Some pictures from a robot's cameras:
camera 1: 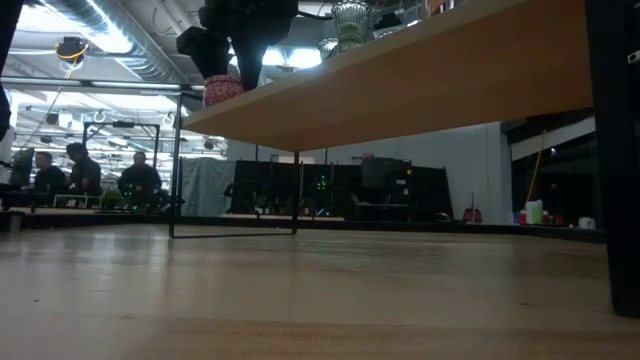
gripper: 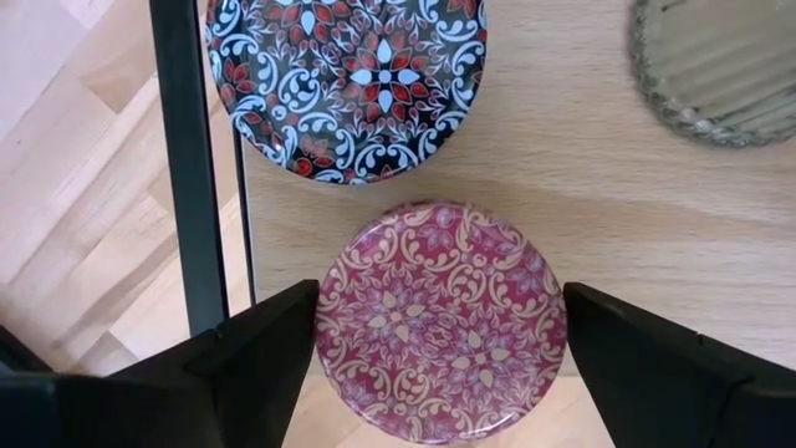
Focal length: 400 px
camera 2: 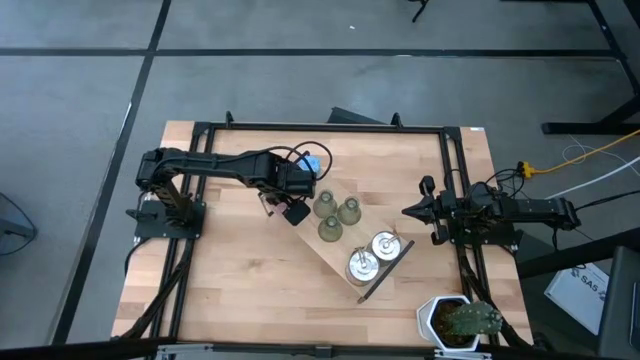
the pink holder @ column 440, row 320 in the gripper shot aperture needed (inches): 2.2
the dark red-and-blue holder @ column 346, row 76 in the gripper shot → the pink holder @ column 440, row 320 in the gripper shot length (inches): 2.3
